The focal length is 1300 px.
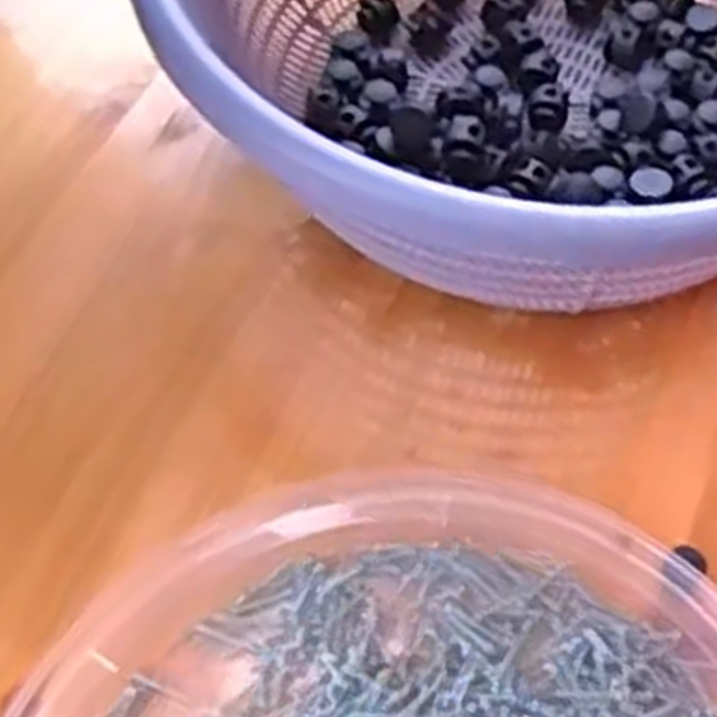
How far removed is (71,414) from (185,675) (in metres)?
0.10

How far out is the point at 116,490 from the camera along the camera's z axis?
0.44 m

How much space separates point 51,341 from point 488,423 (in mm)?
154

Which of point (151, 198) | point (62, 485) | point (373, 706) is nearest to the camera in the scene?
point (373, 706)

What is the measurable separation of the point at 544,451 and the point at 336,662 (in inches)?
4.06

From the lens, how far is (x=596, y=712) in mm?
379

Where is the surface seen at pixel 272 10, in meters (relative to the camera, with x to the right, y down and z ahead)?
(-0.035, -0.140, 0.518)

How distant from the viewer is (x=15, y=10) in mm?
562

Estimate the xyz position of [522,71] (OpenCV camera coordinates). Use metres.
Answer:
(0.066, -0.116, 0.518)

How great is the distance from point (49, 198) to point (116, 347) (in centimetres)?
7.5

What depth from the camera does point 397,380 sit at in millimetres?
457

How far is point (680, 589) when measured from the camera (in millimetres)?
401

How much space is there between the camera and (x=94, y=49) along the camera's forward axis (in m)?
0.55

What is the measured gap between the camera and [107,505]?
43.6 cm

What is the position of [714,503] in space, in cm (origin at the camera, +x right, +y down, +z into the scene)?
(11.8, 4.8, 43.0)

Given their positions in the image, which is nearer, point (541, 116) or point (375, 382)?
point (375, 382)

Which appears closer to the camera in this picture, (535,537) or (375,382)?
(535,537)

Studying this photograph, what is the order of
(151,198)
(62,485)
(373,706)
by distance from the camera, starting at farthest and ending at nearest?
(151,198), (62,485), (373,706)

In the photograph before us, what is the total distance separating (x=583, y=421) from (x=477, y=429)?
38 millimetres

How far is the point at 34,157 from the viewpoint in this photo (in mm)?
513

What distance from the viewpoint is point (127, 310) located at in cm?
47.3

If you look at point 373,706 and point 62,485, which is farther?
point 62,485

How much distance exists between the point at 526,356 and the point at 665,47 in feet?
0.51
